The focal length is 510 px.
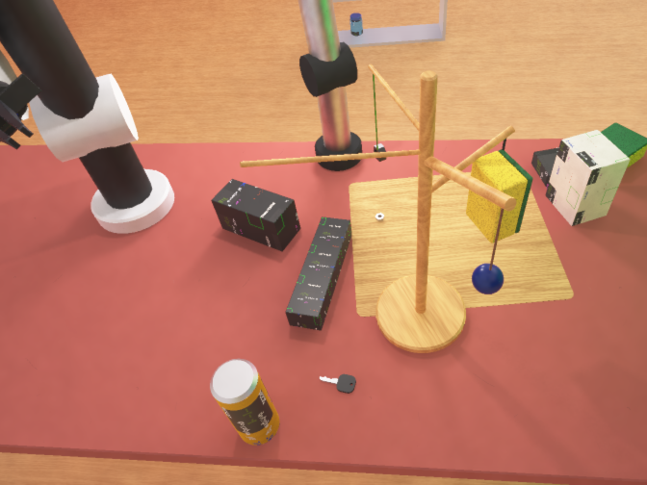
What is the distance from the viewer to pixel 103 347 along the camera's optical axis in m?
0.773

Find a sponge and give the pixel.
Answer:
(504, 181)

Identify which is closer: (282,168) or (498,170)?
(498,170)

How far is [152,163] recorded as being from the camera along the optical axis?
1.055m

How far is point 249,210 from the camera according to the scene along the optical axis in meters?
0.825

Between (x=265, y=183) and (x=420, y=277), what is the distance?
1.390ft

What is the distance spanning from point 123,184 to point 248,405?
49.5 centimetres

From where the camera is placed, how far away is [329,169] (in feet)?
3.178

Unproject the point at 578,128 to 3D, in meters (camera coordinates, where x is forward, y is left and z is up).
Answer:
(1.967, -1.019, 0.457)

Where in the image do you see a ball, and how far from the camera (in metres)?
(487, 279), 0.468 metres

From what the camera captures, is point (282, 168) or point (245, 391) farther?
point (282, 168)

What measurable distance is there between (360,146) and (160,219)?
39.1 cm

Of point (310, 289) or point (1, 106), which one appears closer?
point (1, 106)

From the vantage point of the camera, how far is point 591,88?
2.131m

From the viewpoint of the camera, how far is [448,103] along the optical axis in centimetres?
217.7

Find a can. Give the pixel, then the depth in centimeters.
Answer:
(245,400), 55.1 centimeters

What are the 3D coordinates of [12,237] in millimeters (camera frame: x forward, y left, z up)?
(958, 560, 10)

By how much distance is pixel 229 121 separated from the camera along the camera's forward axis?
2272mm

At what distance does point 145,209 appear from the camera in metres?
0.912

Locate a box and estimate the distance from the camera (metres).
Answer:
(257, 214), 0.817 metres

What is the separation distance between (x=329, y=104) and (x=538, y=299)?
46.9 cm
